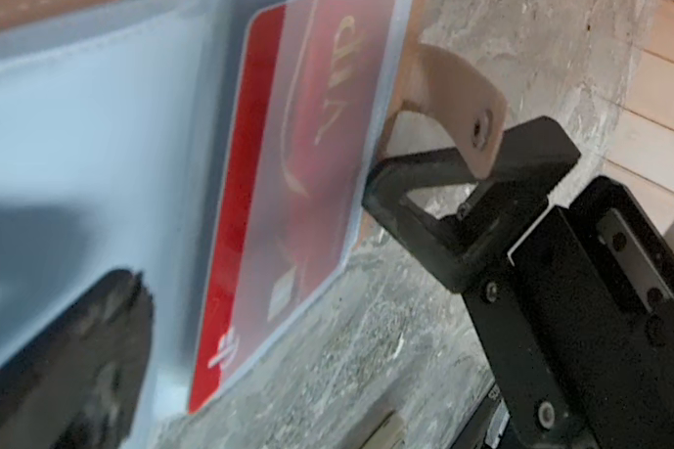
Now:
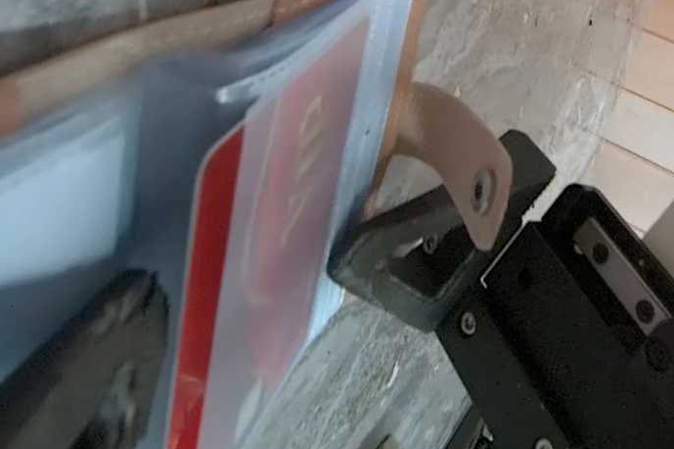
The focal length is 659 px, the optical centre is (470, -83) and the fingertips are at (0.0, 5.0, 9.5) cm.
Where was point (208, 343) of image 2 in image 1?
[244, 223]
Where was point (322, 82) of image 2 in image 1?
[353, 6]
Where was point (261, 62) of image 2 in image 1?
out of view
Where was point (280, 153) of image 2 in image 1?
[315, 51]
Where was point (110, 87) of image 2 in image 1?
out of view
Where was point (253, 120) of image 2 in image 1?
[292, 6]
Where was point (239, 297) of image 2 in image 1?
[277, 177]
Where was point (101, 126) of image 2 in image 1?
[172, 10]
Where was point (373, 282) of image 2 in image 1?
[397, 217]
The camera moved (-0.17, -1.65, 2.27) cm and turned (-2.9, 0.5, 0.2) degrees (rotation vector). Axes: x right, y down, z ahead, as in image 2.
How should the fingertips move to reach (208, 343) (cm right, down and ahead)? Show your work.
Match in image 1: (244, 223)
Lens distortion: small
Without the rotation = (244, 223) rotated by (2.9, -0.5, -0.2) degrees = (244, 185)
Disparity in y = 185 - 343 = -158 px
Pixels from centre = 185 - (-83) = 268 px
Depth = (focal length * move down - pixels from centre * move ahead) / disparity = (659 * (-1.65) - 268 * 2.27) / (-158) = (-1087.35 - 608.36) / (-158) = -1695.71 / (-158) = 10.7 cm
Right of the camera ≈ -4.3 cm
Down from the camera ≈ 6.4 cm
Offset = (right, down, depth) - fingertips = (-4.3, 6.4, 10.7) - (0.0, 5.0, 9.5) = (-4.3, 1.4, 1.2) cm
Would closing now pinch that exact spot? no
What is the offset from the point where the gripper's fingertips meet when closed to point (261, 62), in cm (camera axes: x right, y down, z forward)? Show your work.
Match in image 1: out of view, so can't triangulate
Depth ≈ 10.8 cm
Right of the camera ≈ -3.4 cm
Down from the camera ≈ 2.2 cm
Offset = (right, down, depth) - fingertips = (-3.4, 2.2, 10.8) - (0.0, 5.0, 9.5) = (-3.4, -2.8, 1.3) cm
Would closing now pinch that exact spot? no
